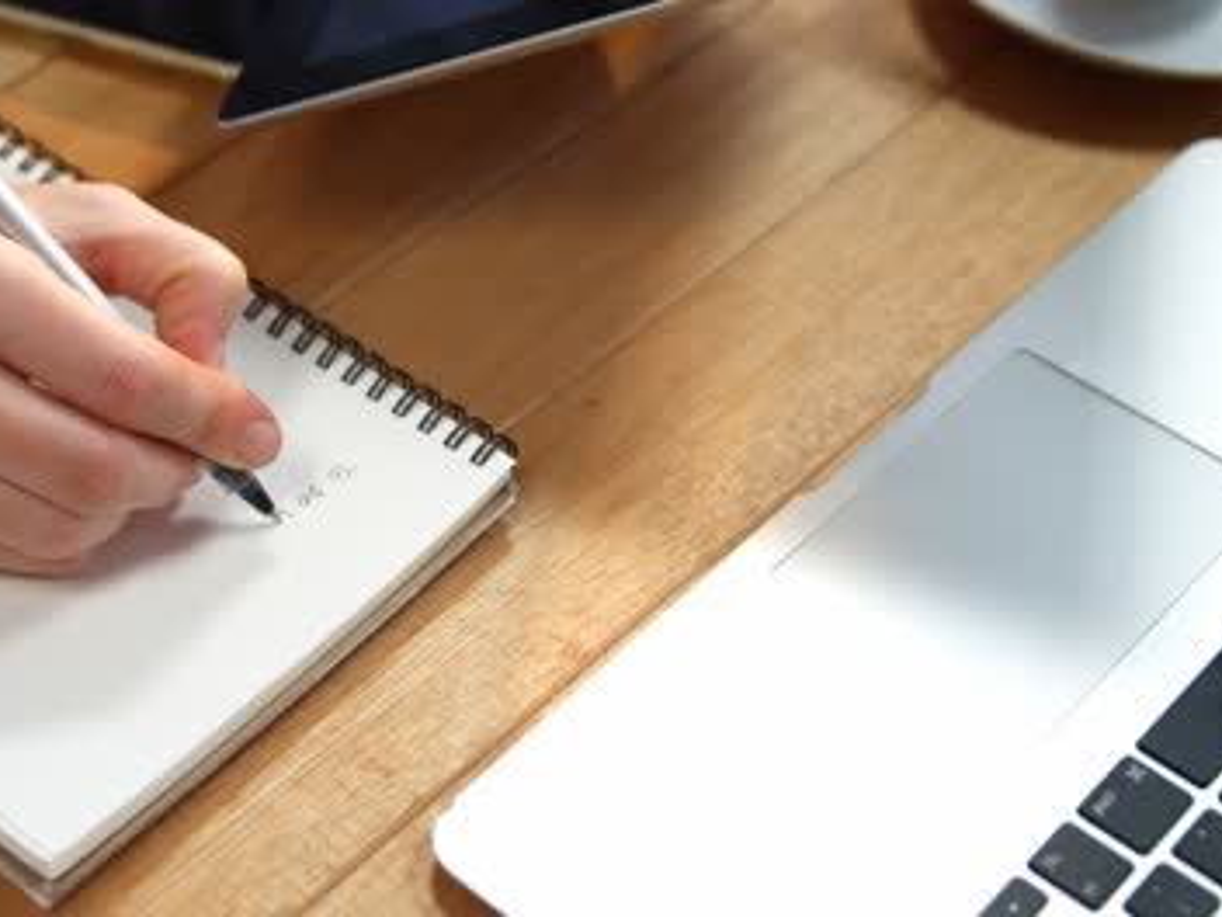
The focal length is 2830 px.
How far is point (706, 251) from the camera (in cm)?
68.5
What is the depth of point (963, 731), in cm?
58.9
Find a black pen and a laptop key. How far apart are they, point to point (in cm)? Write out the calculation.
Black pen: at (29, 234), depth: about 61.2 cm
Laptop key: at (1136, 804), depth: about 57.0 cm
Difference in the image plane: about 25.9 cm
Depth difference = 61.2 - 57.0 = 4.2 cm
Straight-line distance = sqrt(difference in the image plane^2 + depth difference^2) = sqrt(25.9^2 + 4.2^2) = 26.2 cm
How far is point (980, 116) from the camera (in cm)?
71.1
